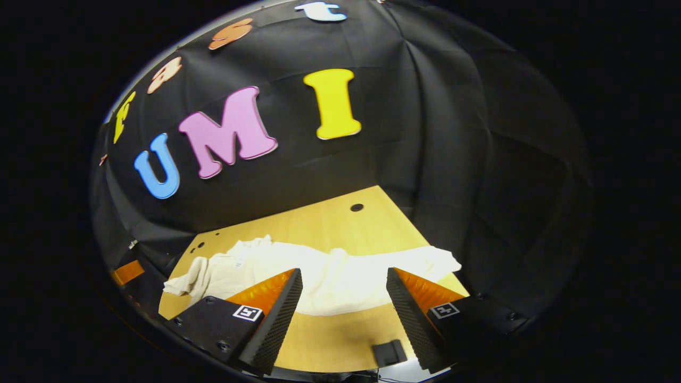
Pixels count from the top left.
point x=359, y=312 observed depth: 267mm
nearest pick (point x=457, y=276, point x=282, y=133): point x=282, y=133
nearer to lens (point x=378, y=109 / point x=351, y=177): point x=378, y=109
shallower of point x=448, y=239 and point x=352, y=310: point x=352, y=310
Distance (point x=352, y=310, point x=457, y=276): 747mm
